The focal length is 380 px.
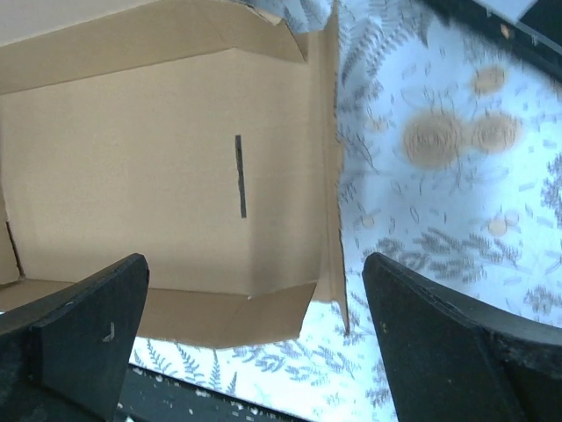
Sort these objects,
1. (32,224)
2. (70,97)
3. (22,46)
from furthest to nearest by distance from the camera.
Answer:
(32,224) → (70,97) → (22,46)

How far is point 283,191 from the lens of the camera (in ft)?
0.872

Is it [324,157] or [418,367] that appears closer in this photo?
[418,367]

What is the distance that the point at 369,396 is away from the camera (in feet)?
0.974

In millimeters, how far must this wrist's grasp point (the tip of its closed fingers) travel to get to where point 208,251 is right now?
150

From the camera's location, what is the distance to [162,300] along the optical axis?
0.962 ft

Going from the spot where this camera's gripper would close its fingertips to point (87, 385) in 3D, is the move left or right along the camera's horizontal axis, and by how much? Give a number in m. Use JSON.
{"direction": "left", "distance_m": 0.039}

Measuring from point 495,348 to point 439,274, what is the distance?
0.233 meters

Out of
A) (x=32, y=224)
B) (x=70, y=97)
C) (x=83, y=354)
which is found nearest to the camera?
(x=83, y=354)

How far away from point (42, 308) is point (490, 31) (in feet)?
1.002

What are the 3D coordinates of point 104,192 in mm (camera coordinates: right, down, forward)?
(-150, -16, 313)

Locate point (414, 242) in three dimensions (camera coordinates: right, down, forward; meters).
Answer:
(0.101, 0.024, 0.293)

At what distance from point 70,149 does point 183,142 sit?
11.3 centimetres

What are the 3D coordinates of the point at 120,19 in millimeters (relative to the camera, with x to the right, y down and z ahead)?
(-99, -118, 228)

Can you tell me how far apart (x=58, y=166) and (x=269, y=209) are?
0.200 meters

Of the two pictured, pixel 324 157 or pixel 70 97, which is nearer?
pixel 324 157

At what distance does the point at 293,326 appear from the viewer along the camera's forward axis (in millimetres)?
228

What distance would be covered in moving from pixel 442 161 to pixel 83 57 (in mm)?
277

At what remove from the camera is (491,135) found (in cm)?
28.1

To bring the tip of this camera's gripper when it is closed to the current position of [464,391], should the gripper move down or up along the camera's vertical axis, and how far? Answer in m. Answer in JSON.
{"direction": "down", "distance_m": 0.017}

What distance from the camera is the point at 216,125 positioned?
0.275 m

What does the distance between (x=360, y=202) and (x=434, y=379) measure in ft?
0.725

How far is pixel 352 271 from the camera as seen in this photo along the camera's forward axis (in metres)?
0.306

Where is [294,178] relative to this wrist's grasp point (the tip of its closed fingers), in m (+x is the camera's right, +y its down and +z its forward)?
(0.019, -0.043, 0.113)

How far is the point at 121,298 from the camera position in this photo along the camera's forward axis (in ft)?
0.384

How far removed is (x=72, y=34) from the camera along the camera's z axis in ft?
0.793

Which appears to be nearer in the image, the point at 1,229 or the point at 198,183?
the point at 198,183
